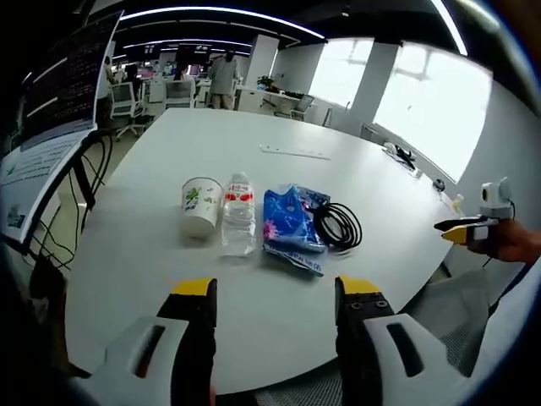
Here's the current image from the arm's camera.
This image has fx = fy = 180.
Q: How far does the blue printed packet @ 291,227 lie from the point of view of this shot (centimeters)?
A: Estimated at 28.4 cm.
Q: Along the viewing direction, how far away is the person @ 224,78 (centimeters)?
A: The depth is 218.0 cm.
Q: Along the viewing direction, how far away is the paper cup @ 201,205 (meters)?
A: Depth: 0.238 m.
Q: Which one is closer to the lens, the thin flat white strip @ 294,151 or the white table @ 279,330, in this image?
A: The white table is nearer the lens.
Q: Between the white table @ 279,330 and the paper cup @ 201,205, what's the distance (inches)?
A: I get 7.9 in.
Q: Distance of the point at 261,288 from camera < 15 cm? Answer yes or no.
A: no
